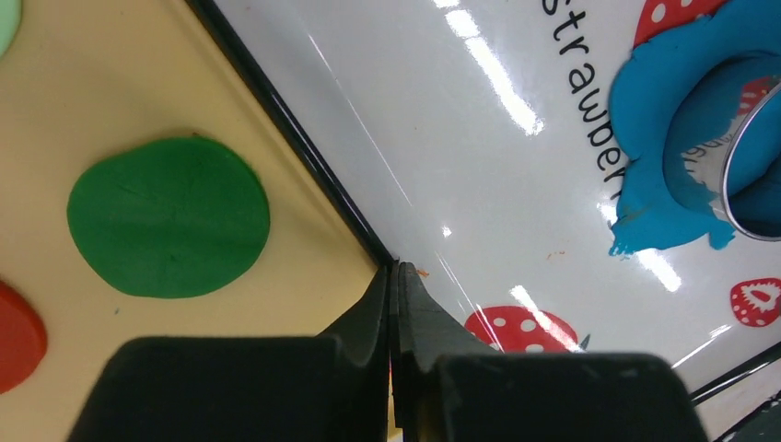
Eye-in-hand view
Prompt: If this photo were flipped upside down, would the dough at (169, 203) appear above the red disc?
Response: no

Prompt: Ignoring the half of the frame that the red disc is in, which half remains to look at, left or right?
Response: right

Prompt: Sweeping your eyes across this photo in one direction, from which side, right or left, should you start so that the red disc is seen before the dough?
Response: left

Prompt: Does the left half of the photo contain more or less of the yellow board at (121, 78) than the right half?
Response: more

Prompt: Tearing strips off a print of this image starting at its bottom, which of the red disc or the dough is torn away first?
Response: the red disc

